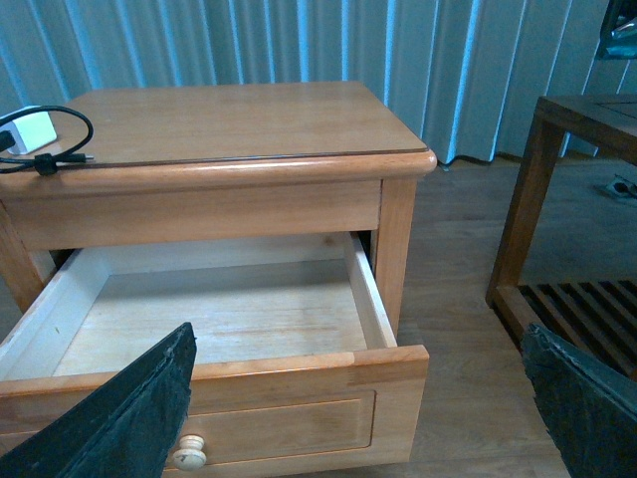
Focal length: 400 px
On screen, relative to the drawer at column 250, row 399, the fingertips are higher.
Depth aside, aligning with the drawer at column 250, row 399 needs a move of 2.3 inches to the left and 7.0 inches down.
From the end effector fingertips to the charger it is 17.0 inches.
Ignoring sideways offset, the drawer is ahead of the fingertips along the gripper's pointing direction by 4.7 inches.
